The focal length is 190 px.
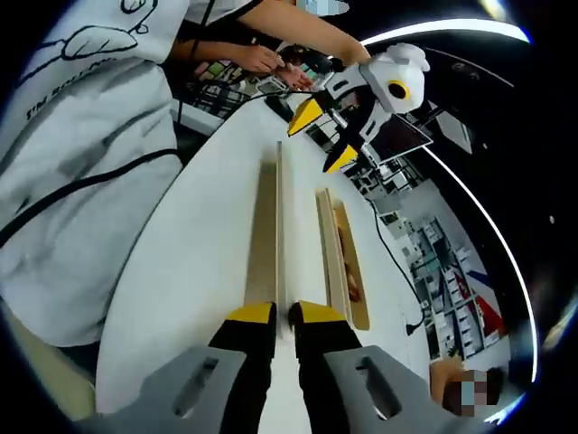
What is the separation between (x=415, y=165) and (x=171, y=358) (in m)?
6.775

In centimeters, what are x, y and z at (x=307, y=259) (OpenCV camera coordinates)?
(2.3, 4.8, 20.8)

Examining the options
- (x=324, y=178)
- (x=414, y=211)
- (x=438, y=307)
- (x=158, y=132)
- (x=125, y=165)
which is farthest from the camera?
(x=414, y=211)

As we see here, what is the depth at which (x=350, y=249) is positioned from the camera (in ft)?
0.881

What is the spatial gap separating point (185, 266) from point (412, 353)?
23.28 inches

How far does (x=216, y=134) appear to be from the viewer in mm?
200

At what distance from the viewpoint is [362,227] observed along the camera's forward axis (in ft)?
1.571

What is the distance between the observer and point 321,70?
10.225ft

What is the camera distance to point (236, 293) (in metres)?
0.121

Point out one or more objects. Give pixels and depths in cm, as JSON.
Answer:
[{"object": "tray", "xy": [327, 243], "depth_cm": 25.0}]

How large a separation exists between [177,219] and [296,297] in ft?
0.395

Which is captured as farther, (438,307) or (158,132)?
(438,307)

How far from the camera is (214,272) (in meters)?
0.118

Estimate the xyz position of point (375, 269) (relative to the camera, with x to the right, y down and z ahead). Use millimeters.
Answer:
(200, 119, 385)

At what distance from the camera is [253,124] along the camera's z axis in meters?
0.295

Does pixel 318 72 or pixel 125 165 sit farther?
pixel 318 72

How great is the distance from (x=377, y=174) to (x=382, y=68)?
4373 millimetres

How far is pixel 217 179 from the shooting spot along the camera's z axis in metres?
0.165
